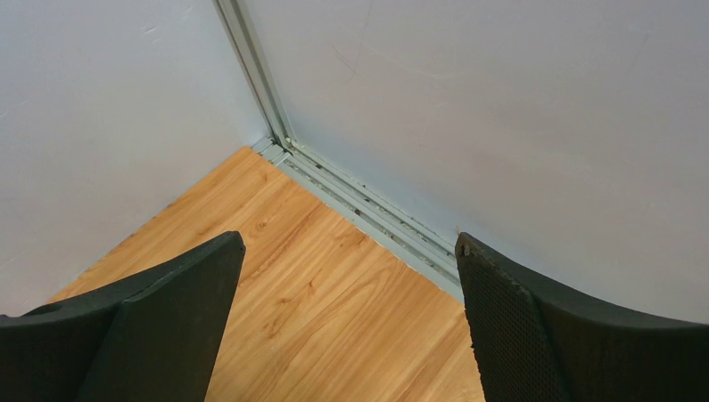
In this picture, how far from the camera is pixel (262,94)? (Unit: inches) 24.1 in
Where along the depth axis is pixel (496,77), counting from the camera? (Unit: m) 0.301 m
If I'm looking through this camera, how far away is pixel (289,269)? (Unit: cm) 51.6 cm
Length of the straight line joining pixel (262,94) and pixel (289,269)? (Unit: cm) 28.4 cm
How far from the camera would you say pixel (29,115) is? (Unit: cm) 41.5 cm
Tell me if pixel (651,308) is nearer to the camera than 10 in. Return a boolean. false
